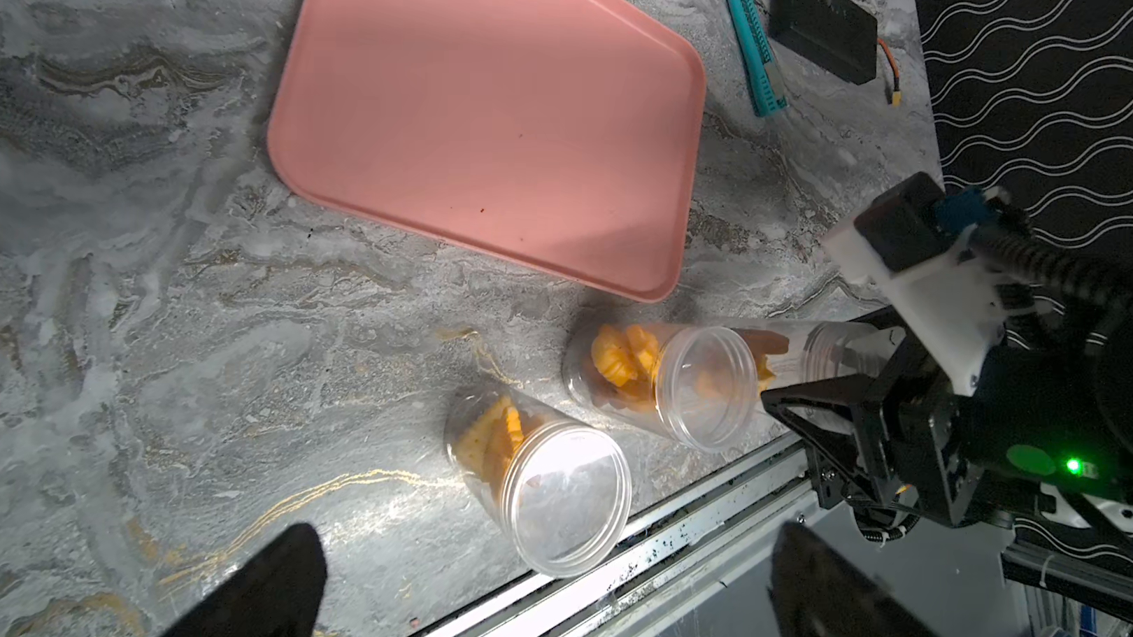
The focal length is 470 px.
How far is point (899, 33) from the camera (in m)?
0.59
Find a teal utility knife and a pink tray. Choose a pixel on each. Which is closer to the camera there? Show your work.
Teal utility knife: pixel (762, 66), depth ≈ 44.7 cm
Pink tray: pixel (492, 105), depth ≈ 32.9 cm
Depths: 32.9 < 44.7
Closer to the camera: pink tray
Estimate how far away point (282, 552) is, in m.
0.08
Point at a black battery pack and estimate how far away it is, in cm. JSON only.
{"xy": [822, 26], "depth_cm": 47.4}
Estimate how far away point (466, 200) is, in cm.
31.6
